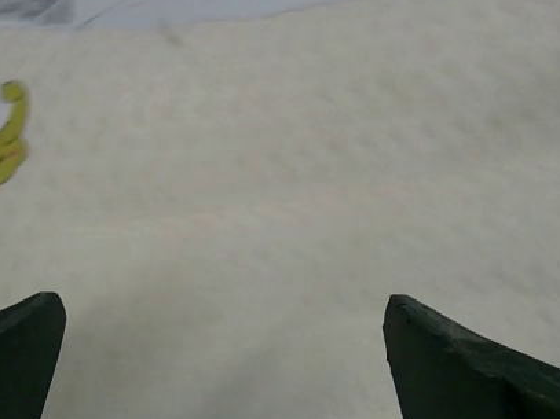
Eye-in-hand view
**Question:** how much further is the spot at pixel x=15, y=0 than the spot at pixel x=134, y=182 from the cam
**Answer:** about 3.0 inches

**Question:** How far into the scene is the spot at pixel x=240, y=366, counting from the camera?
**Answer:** about 10.1 inches

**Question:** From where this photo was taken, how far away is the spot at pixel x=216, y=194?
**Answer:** about 10.8 inches

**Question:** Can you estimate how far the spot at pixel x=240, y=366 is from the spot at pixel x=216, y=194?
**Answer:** about 3.5 inches

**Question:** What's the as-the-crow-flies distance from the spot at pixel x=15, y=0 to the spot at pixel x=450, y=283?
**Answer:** about 12.7 inches

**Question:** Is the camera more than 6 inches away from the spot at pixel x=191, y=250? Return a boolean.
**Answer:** true

